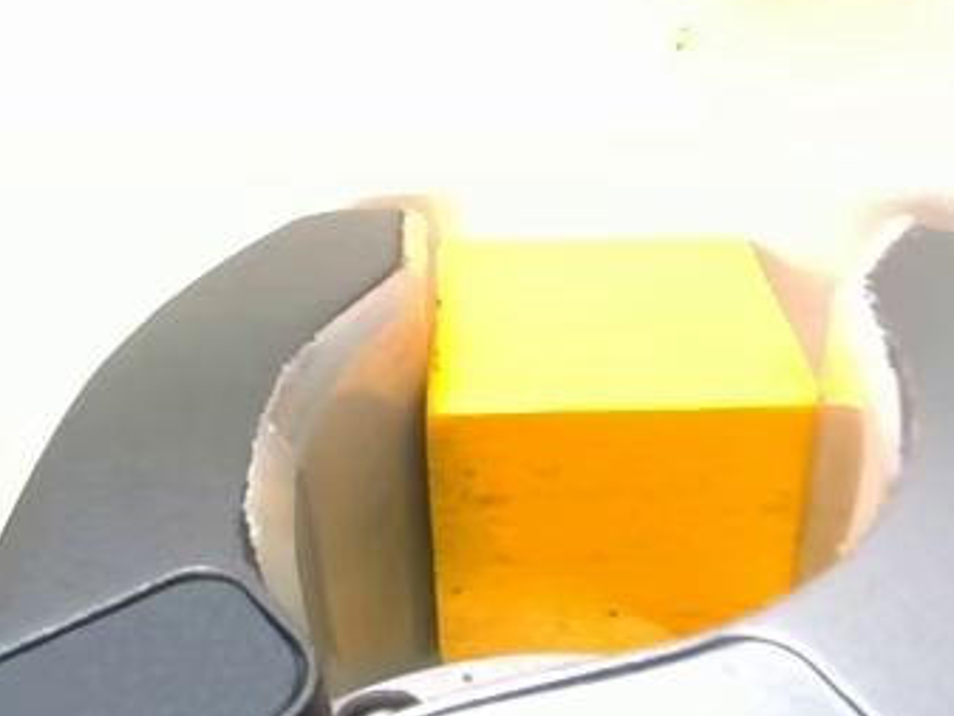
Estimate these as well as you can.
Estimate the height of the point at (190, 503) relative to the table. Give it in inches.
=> Its height is 2.9 in.
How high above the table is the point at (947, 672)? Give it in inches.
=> It's 3.6 in up.
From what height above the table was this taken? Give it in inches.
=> The camera is at 5.3 in.
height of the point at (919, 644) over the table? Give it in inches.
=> Its height is 3.5 in.
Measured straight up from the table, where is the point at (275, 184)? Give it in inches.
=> It's 0.0 in up.
